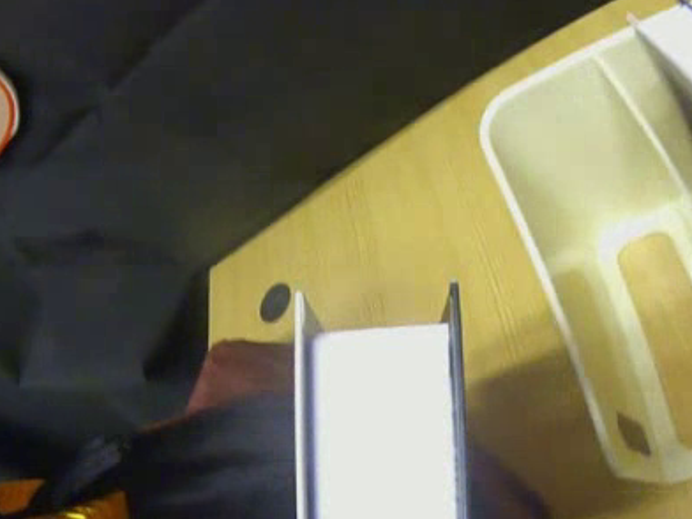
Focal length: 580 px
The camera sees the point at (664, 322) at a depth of 36.9 cm.
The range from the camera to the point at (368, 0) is 45.9 cm.
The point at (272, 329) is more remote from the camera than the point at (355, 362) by 58.0 cm.
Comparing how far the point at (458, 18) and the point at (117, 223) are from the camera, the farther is the point at (117, 223).
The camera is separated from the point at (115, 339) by 74.9 cm.
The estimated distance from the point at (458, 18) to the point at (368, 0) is 9.8 cm.
